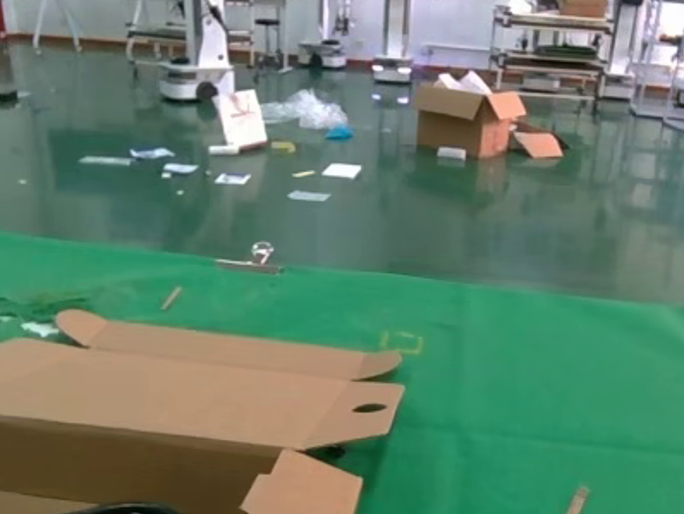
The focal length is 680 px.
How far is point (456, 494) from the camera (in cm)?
45.0
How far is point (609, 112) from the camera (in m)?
5.562
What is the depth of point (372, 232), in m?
3.116
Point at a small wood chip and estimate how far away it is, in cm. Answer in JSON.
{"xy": [581, 495], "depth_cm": 45.7}
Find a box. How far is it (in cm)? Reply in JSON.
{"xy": [463, 119], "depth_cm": 418.4}
